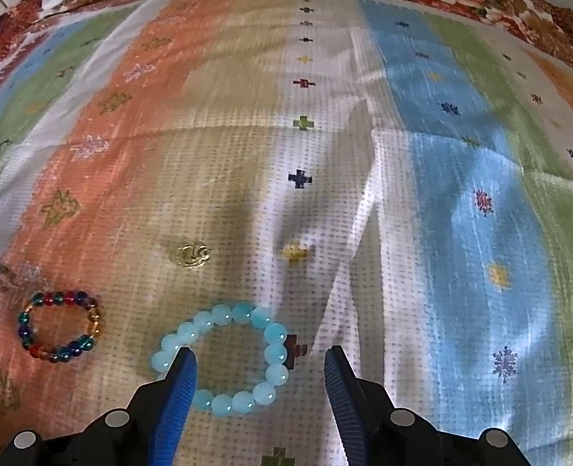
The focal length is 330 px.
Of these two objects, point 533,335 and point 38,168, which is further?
point 38,168

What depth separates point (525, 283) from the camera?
0.593 feet

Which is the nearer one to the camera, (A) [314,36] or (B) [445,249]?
(B) [445,249]

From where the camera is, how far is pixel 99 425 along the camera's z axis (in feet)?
0.20

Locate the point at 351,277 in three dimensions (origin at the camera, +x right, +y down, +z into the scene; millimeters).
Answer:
(37, 24, 180)

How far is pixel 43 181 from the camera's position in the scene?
0.23 m

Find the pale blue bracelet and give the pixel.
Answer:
[232, 359]

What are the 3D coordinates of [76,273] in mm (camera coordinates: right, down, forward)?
(-138, 23, 183)

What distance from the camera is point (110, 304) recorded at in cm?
17.2

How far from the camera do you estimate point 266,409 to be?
0.14 meters

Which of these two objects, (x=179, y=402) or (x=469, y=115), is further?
(x=469, y=115)

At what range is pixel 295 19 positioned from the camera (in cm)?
37.4

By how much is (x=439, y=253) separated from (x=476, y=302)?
0.04 m

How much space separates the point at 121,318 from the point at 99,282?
3.2cm

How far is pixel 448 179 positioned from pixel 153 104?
0.26m

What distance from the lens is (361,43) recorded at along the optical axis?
337 millimetres

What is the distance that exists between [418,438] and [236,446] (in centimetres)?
10.2

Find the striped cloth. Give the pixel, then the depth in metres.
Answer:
[453, 154], 0.232 metres

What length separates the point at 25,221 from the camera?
205mm
